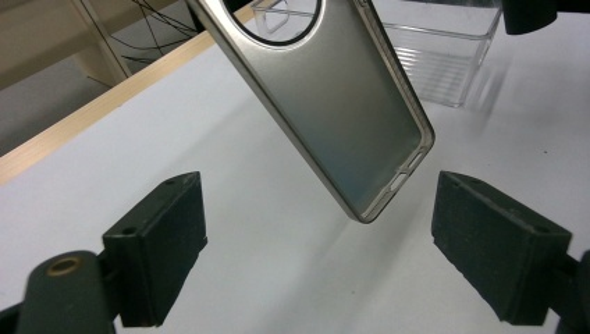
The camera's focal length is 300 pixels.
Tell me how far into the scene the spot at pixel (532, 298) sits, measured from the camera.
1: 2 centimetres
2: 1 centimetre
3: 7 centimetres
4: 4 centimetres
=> 3
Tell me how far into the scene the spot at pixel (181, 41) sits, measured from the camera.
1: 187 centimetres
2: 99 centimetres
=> 1
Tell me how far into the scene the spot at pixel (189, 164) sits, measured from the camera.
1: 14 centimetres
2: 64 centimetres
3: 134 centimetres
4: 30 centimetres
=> 4
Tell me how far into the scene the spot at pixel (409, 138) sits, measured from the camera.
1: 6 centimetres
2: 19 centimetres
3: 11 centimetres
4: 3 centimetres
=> 2
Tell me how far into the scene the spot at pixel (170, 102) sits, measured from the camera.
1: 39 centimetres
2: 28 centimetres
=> 1
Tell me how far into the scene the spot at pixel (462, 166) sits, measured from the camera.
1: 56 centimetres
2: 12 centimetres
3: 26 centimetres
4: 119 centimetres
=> 3
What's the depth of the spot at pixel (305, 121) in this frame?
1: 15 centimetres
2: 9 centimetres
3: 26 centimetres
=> 1
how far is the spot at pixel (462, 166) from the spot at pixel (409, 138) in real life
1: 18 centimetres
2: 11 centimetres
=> 2
